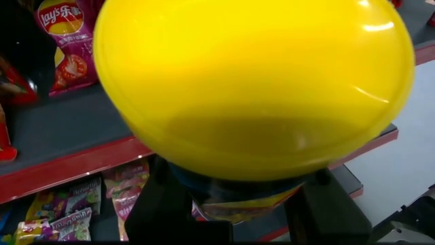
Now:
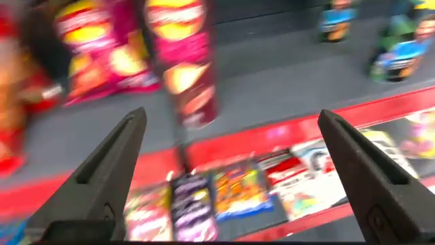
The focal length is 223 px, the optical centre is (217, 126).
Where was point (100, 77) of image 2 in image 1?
[79, 70]
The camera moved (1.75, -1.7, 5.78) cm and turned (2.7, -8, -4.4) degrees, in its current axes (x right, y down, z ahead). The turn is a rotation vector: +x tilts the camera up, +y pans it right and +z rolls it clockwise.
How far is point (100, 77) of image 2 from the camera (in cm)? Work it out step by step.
Same point in image 1: (79, 70)
Lens distortion: small
Corrected for the turn = (79, 70) rotated by (-2.7, 8, 4.4) degrees = (124, 76)
Disparity in x = 124 − 100 = 24 px
Pixels from centre = 124 − 217 = -93 px
Depth = (focal length × move right − pixels from centre × move ahead) / disparity = (223 × 1.75 − (-93) × 5.78) / 24 = (390.25 − (-537.54)) / 24 = 927.79 / 24 = 38.7 cm
